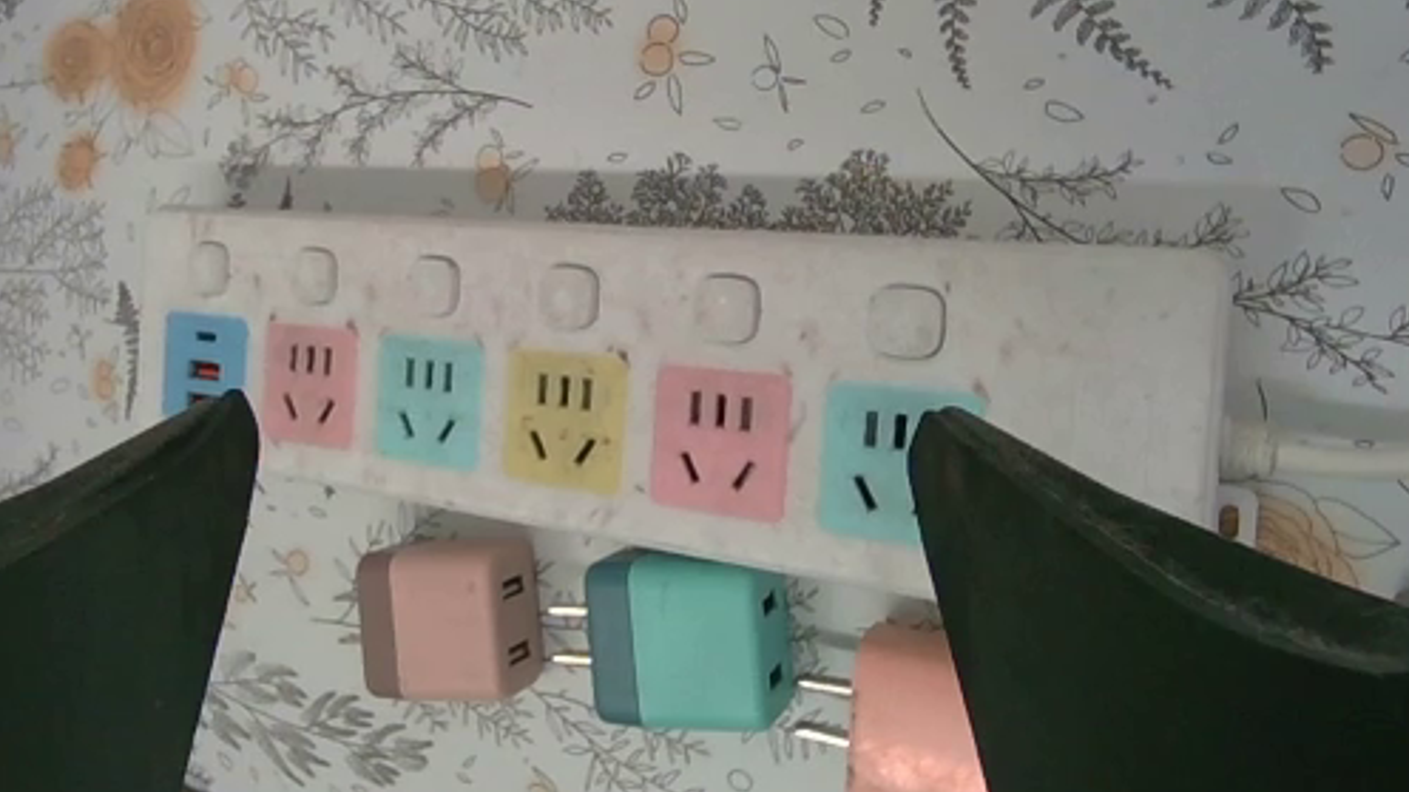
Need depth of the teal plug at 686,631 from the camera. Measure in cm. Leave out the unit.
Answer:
26.9
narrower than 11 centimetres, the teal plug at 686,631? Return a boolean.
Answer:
True
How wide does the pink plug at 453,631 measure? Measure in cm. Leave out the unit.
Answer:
4.9
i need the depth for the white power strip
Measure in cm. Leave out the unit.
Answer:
26.3
